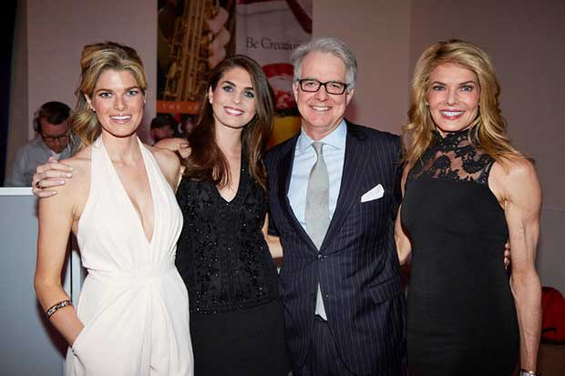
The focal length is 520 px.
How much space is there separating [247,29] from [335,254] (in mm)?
5308

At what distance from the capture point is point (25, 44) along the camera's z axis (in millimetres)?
6184

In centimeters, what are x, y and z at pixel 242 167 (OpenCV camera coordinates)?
(-20, -10, 261)

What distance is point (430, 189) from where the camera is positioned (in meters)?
2.19

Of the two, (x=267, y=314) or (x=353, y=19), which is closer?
(x=267, y=314)

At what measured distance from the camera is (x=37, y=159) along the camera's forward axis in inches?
203

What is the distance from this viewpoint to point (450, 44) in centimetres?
224

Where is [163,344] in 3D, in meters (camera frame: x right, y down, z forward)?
(-0.47, 0.62, 2.09)

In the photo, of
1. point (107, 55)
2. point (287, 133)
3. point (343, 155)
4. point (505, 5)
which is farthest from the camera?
point (287, 133)

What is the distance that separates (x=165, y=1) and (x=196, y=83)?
105 cm

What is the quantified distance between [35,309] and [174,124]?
13.5 feet

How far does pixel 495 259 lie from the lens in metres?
2.10

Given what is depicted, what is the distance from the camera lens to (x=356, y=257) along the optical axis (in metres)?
2.28

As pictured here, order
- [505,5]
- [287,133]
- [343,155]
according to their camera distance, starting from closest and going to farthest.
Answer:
1. [343,155]
2. [505,5]
3. [287,133]

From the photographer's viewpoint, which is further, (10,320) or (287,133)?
(287,133)

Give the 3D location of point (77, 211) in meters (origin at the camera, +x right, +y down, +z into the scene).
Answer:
(-0.78, 0.09, 2.00)

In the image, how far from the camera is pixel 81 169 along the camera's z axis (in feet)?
6.73

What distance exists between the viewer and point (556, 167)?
519 cm

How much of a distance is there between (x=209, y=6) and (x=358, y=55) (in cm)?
229

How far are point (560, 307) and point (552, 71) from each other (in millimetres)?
2282

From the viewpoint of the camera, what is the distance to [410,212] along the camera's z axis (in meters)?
2.26

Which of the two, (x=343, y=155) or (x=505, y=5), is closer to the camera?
(x=343, y=155)

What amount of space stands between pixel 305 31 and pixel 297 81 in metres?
4.99
